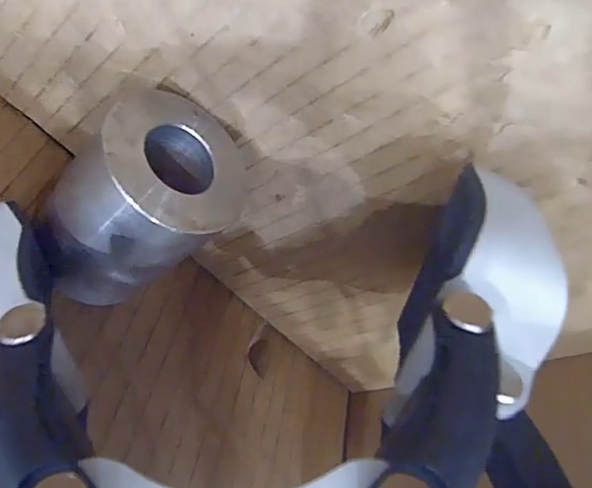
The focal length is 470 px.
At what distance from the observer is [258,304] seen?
194mm

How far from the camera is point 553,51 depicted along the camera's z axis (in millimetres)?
98

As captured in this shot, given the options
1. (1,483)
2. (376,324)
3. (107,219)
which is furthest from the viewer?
(376,324)

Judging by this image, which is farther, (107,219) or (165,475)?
(165,475)

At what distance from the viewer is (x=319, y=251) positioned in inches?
6.40

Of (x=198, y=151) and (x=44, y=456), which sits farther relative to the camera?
(x=198, y=151)

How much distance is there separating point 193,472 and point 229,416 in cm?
2.2

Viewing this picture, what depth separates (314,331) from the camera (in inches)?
7.83

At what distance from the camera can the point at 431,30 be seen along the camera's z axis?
0.099 metres

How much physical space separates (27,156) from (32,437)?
10.2 centimetres

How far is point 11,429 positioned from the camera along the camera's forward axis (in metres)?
0.071

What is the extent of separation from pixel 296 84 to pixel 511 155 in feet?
0.186

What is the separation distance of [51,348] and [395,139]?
9.1 cm

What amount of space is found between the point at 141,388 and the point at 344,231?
7.9cm

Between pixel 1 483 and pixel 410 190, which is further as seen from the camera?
pixel 410 190

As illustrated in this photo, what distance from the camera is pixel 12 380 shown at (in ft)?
0.255

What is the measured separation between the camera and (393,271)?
16.2 centimetres

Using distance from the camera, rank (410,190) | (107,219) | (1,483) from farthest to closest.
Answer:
(410,190)
(107,219)
(1,483)

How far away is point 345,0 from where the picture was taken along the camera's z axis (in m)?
0.097

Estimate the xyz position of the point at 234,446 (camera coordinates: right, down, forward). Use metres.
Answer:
(-0.022, 0.069, 0.173)

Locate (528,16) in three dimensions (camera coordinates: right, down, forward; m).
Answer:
(0.048, -0.045, 0.093)

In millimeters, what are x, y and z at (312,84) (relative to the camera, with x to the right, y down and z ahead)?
(4, -38, 115)

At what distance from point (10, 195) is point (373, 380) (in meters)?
0.160
